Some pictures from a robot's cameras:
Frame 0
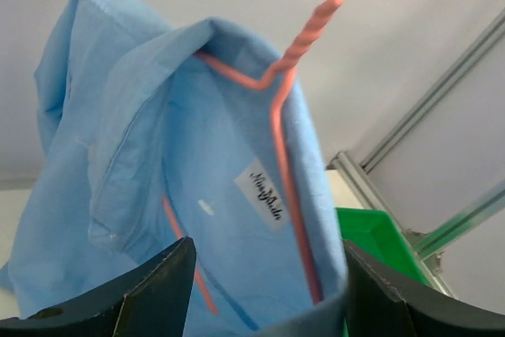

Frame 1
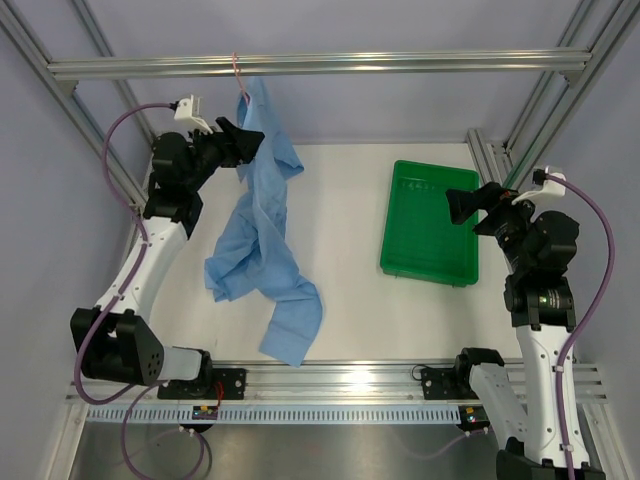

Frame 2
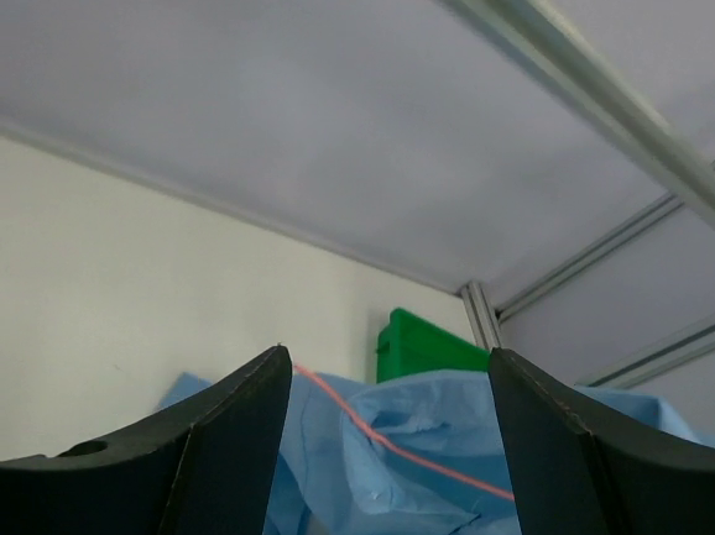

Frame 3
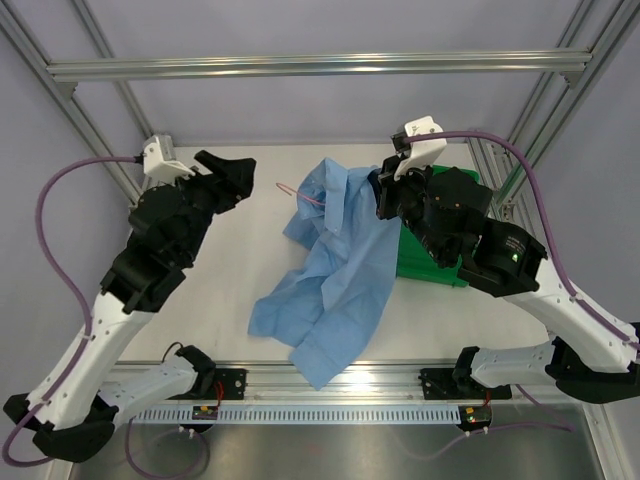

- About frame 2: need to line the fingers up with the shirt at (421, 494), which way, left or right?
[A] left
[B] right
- [B] right
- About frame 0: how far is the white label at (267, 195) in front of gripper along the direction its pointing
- 0.013 metres.
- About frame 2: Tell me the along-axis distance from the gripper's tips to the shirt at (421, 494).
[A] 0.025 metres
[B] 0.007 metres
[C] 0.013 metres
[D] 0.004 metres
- [A] 0.025 metres
